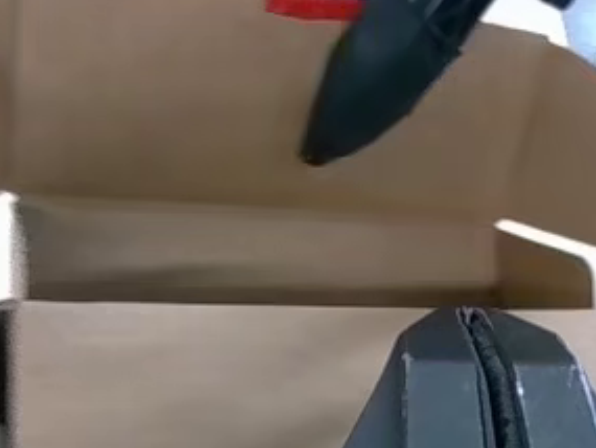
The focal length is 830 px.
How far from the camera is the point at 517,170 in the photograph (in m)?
0.264

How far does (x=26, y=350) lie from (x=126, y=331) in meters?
0.015

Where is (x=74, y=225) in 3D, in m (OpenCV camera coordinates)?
(-0.055, 0.001, 0.216)

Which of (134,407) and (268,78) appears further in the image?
(268,78)

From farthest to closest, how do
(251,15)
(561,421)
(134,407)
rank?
1. (251,15)
2. (134,407)
3. (561,421)

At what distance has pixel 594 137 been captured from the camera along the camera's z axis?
0.813 feet

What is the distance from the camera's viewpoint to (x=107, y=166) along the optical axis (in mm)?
216

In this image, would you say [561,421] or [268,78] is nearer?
[561,421]

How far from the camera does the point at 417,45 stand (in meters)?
0.214

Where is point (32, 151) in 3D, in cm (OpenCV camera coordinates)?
(-6.3, -1.7, 21.1)

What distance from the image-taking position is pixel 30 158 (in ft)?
0.693

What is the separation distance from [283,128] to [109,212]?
49mm

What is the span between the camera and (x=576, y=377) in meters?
0.072

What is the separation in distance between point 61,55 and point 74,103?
0.011 meters

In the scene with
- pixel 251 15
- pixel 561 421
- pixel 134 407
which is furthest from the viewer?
pixel 251 15

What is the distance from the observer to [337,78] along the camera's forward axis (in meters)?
0.216

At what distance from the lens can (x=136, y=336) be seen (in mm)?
136

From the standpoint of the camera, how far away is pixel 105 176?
0.714ft

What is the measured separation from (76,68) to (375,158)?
0.084 m

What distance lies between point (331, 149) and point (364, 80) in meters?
0.022

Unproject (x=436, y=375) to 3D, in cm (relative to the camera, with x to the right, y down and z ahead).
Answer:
(1.2, 1.3, 7.1)

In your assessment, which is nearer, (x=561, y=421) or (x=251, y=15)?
(x=561, y=421)
